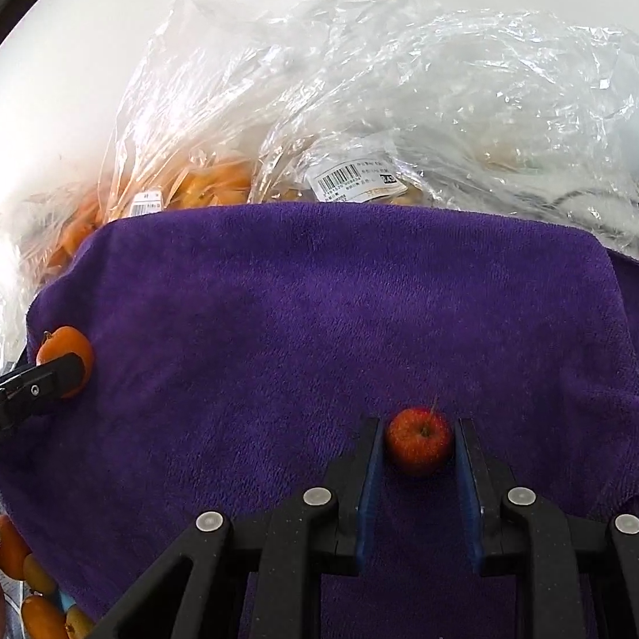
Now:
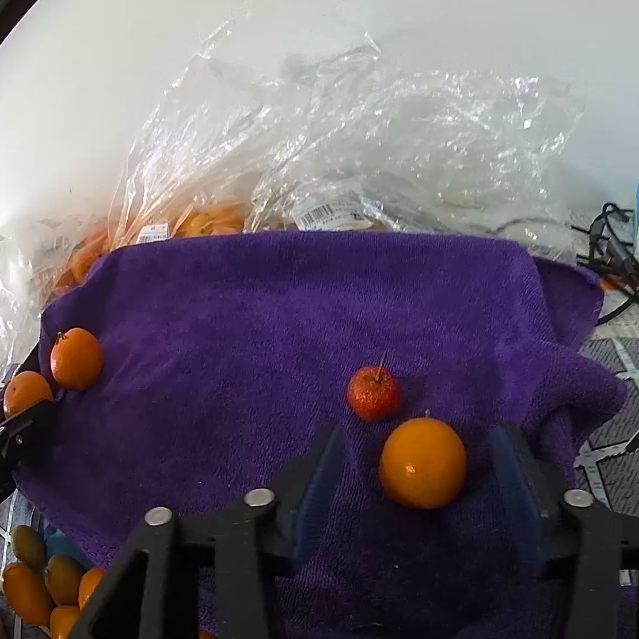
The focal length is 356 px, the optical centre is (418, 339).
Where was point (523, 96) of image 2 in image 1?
[601, 50]
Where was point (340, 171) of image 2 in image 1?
[367, 123]
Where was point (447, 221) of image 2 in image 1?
[497, 190]
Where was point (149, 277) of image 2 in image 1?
[142, 258]
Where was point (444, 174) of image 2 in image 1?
[491, 129]
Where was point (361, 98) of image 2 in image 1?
[391, 36]
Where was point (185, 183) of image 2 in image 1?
[181, 141]
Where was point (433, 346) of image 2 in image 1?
[487, 364]
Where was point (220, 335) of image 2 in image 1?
[224, 337]
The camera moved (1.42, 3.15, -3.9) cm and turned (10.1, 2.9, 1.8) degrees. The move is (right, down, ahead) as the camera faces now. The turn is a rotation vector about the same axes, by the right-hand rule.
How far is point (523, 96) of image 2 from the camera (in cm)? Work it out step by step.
Match in image 1: (601, 50)
Lens distortion: too large to triangulate
Depth: about 19.2 cm
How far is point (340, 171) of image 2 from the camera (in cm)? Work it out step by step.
Match in image 1: (367, 123)
Lens distortion: too large to triangulate
Depth: about 25.1 cm
